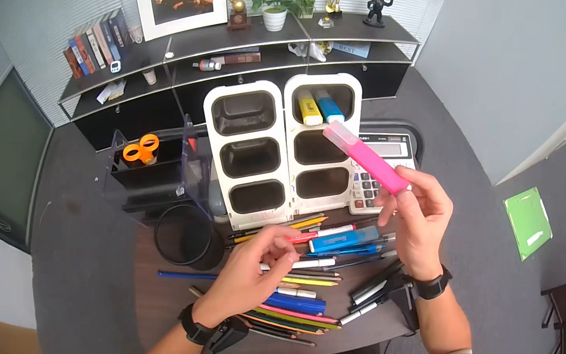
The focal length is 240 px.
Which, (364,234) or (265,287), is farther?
(364,234)

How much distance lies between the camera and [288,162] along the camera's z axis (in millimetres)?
360

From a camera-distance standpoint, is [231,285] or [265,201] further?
[265,201]

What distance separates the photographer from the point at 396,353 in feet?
2.647

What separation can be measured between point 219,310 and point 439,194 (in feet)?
1.008

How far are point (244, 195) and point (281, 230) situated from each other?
8.4cm

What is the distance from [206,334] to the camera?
264 millimetres

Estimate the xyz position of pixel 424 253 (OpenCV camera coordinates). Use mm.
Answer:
(169, 95, 247)

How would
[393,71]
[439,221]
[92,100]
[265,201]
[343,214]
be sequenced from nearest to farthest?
1. [439,221]
2. [265,201]
3. [343,214]
4. [92,100]
5. [393,71]

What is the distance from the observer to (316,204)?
0.409 meters

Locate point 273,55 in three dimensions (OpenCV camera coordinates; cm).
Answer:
(-6.0, -66.0, 121.2)

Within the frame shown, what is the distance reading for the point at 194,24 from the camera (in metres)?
1.063

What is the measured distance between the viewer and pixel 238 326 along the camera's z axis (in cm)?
29.5

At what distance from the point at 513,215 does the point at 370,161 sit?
182.1 cm

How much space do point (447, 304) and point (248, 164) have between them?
0.379m

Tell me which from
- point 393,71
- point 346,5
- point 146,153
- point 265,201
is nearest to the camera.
point 146,153

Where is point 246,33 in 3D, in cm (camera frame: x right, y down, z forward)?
(-20.4, -74.9, 111.2)

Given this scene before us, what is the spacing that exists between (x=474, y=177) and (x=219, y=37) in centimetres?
185.5

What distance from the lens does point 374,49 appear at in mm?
1306

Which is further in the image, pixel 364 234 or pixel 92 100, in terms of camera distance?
pixel 92 100

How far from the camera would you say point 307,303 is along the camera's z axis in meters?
0.341

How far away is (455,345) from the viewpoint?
10.11 inches

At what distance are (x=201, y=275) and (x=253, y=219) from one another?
13.3cm
